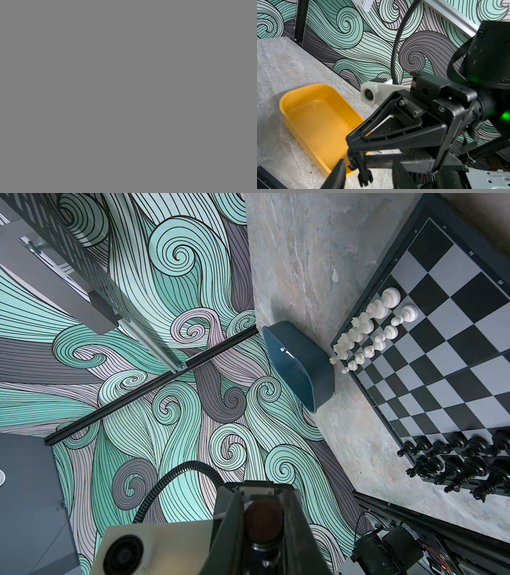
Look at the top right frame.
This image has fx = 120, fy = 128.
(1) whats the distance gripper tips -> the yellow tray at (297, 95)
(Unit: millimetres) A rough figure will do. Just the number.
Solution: 306
